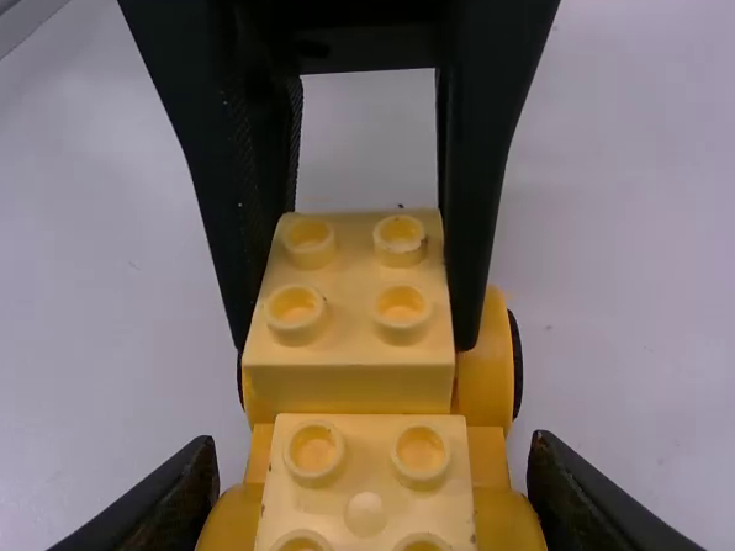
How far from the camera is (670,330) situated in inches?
5.14

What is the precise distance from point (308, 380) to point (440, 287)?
2.7 centimetres

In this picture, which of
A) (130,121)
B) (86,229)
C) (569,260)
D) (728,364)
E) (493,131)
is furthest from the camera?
(130,121)

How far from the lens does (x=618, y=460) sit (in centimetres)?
10.9

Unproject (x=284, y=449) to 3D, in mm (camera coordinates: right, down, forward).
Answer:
(-12, 26, 71)

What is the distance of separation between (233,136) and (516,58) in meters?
0.044

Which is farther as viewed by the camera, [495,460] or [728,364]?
[728,364]

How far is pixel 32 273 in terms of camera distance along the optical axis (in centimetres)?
16.2

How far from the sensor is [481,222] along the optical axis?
7.7 cm

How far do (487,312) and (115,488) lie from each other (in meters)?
0.096

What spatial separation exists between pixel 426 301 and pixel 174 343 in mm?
92

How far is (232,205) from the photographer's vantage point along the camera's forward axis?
7.7cm

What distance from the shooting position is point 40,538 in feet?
0.351

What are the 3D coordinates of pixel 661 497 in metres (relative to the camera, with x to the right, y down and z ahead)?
(0.064, 0.049, 0.103)

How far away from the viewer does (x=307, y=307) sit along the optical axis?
0.261 ft

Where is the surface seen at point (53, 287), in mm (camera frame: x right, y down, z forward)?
(-102, 4, 157)

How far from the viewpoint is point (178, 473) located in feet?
0.248

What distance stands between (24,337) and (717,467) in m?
0.188

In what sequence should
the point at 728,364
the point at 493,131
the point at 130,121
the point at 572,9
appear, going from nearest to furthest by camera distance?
the point at 493,131 < the point at 728,364 < the point at 130,121 < the point at 572,9

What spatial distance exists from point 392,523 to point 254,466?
2.9cm

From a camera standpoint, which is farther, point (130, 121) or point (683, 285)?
point (130, 121)

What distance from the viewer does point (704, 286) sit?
140mm
